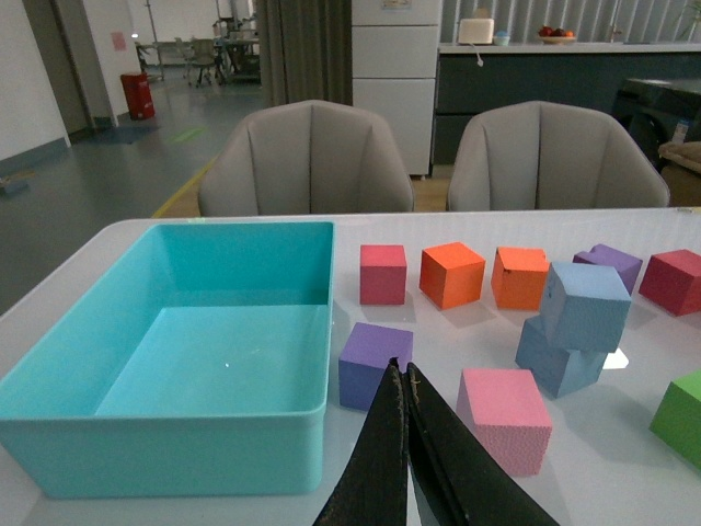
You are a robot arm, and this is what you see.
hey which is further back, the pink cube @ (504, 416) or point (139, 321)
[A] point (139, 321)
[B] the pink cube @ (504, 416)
[A] point (139, 321)
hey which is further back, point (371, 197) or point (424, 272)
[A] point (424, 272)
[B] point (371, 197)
[B] point (371, 197)
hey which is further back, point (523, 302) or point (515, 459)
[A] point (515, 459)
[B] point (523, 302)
[B] point (523, 302)
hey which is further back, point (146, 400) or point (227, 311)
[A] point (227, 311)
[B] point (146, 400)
[A] point (227, 311)
